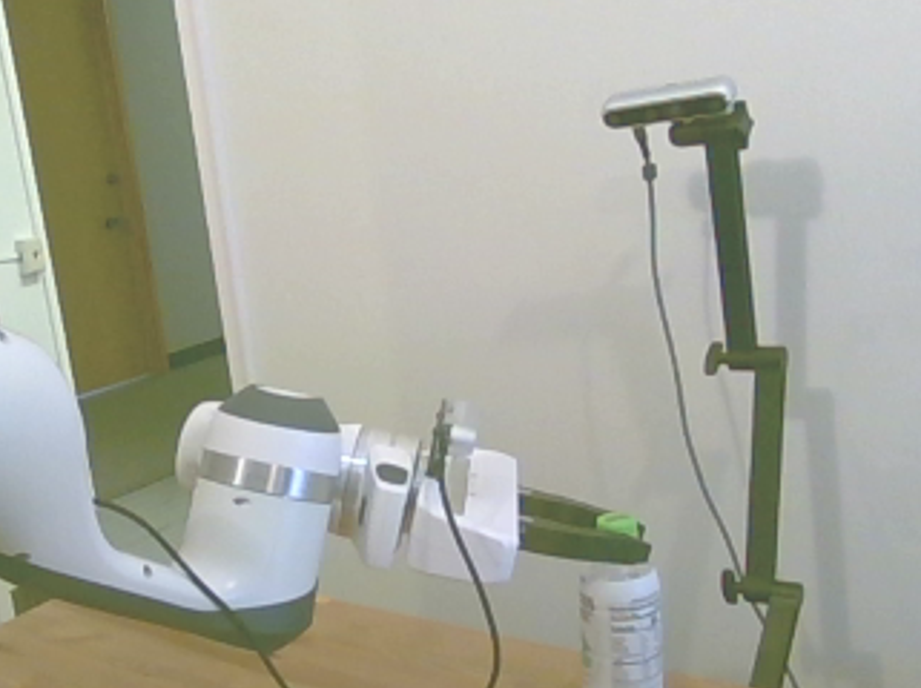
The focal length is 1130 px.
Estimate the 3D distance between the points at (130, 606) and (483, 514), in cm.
25.4
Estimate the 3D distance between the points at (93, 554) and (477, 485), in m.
0.310
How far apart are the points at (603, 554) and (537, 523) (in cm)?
5.5
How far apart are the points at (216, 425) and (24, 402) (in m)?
0.177
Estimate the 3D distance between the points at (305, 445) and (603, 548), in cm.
24.1
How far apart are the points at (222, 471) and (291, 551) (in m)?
0.070
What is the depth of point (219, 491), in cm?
74.7
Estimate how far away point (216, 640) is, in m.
0.742
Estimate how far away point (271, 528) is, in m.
0.738
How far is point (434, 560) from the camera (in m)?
0.768
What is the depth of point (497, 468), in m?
0.892
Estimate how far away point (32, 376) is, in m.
0.618
